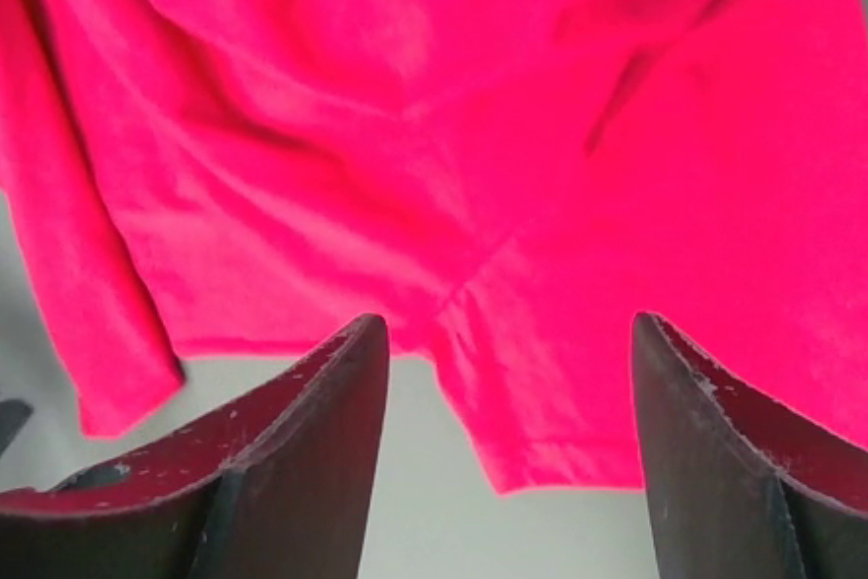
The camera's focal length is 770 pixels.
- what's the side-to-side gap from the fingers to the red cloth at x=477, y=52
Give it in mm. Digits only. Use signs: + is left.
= +12
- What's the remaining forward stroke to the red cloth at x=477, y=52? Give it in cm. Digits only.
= 12.4
